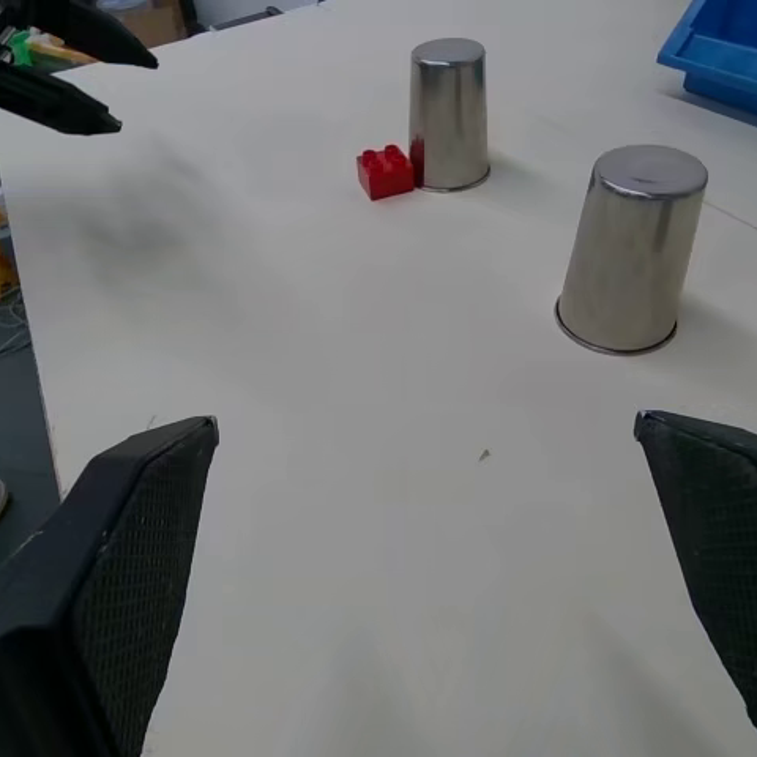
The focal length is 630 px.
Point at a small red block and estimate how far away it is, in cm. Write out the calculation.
Location: (387, 171)
Opposite edges: (360, 178), (411, 165)
Size in pixels = √((411 - 360)² + (178 - 165)²) = 53 px
Actual size ≈ 3.5 cm
Depth = focal length × actual size / size in pixels = 630 × 3.5 / 53 = 41.6 cm
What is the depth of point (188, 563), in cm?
9.1
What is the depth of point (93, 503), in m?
0.069
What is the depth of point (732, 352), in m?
0.299
